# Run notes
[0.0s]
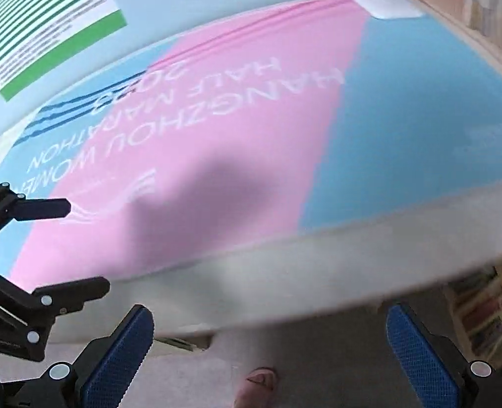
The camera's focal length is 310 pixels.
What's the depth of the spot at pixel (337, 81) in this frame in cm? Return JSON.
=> {"result_cm": 36.9}
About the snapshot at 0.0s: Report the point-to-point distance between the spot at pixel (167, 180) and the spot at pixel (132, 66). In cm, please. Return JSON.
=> {"result_cm": 40.9}
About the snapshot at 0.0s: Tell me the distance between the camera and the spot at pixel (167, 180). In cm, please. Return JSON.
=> {"result_cm": 34.8}
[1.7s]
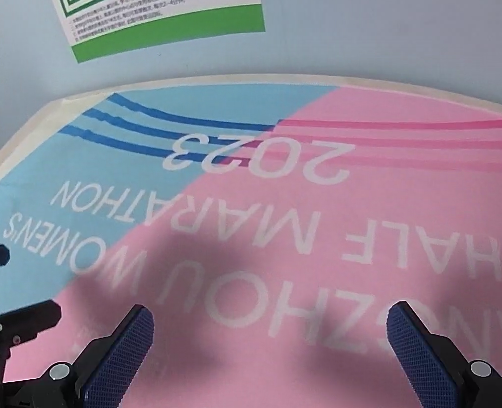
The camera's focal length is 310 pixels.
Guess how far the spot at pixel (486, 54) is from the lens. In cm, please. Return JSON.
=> {"result_cm": 31.2}
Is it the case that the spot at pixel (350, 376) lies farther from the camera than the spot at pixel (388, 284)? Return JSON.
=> {"result": false}
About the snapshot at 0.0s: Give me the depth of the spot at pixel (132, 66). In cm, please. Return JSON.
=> {"result_cm": 59.4}
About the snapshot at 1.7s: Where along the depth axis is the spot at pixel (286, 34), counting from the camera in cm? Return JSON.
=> {"result_cm": 42.9}
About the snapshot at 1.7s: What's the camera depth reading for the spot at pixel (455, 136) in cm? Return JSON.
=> {"result_cm": 30.2}
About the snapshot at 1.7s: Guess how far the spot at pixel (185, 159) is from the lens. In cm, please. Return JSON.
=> {"result_cm": 35.1}
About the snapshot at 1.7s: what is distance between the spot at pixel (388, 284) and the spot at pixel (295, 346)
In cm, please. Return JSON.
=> {"result_cm": 8.4}
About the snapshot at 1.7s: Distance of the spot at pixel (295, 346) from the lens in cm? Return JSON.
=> {"result_cm": 19.0}
